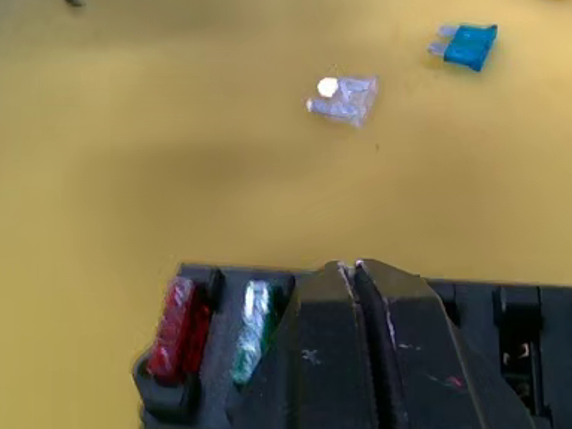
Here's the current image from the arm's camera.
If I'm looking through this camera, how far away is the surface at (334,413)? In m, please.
I'd estimate 0.060 m.

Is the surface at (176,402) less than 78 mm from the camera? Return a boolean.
false

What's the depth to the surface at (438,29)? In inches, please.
Depth: 7.6 in.

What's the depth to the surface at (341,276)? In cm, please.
About 9.4 cm from the camera.

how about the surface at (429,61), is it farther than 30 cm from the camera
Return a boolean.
false

